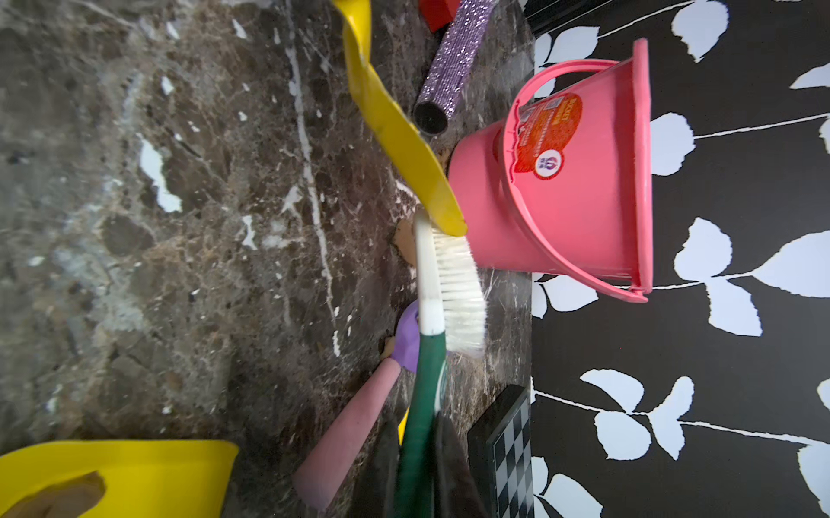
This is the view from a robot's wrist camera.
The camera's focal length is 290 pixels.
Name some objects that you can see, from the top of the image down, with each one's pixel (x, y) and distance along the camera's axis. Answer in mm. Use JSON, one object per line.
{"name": "purple glitter tube", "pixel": [437, 102], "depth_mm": 264}
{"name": "pink bucket", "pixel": [566, 190], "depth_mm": 234}
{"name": "black checkered box", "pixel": [499, 444], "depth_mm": 365}

